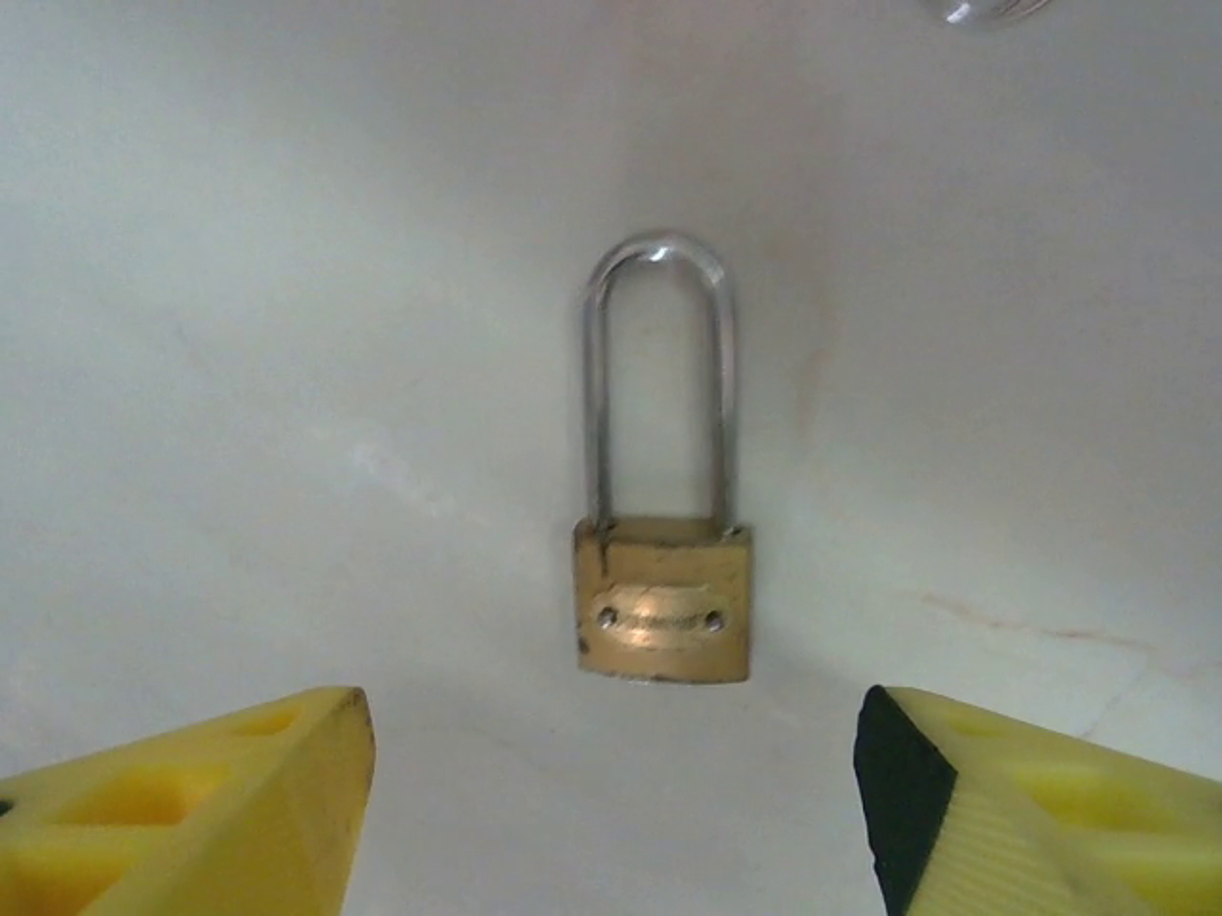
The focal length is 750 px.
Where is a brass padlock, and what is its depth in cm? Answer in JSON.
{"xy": [663, 582], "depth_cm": 12.3}
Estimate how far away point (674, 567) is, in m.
0.122
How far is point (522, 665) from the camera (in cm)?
14.5
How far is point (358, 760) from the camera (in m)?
0.090
